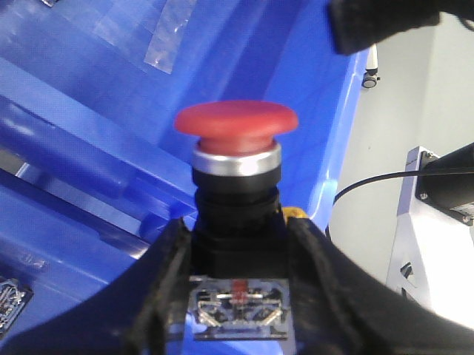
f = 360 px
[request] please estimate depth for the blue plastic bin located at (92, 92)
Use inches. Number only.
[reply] 13.5
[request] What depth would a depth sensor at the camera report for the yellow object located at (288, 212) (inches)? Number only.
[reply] 5.1
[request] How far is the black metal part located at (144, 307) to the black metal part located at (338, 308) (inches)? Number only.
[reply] 1.5
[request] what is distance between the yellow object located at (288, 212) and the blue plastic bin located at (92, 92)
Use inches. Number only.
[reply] 10.8
